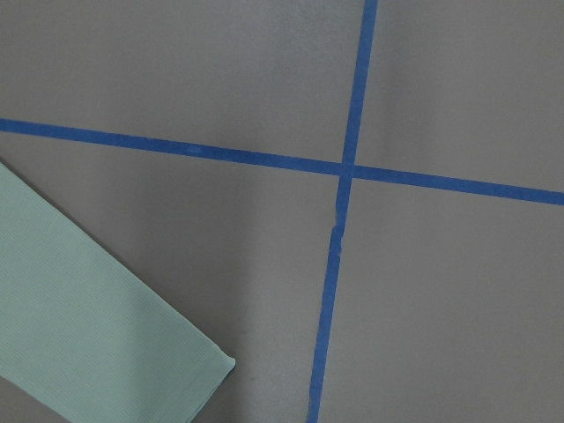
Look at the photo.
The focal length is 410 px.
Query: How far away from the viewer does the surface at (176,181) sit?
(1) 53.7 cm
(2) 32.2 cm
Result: 2
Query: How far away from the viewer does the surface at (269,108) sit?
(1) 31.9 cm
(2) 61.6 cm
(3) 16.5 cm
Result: 1
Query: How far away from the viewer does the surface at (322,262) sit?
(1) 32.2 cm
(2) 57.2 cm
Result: 1
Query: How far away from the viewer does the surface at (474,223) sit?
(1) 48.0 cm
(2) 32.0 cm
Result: 2
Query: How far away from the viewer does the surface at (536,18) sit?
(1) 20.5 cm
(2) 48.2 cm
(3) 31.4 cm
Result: 3
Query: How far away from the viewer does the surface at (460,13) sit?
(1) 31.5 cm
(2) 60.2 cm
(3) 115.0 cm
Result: 1
